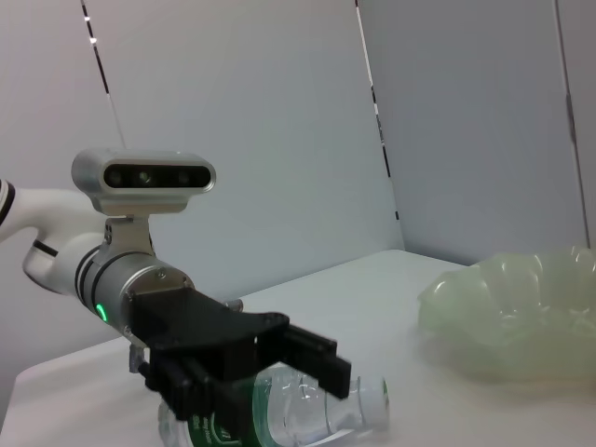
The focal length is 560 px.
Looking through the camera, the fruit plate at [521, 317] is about 56.5 cm away.
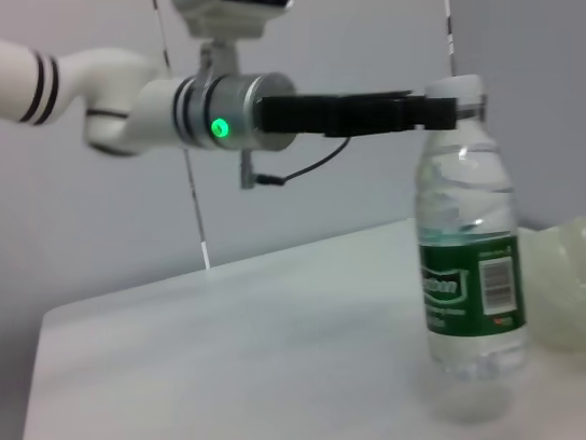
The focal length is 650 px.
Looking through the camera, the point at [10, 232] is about 84.0 cm away.
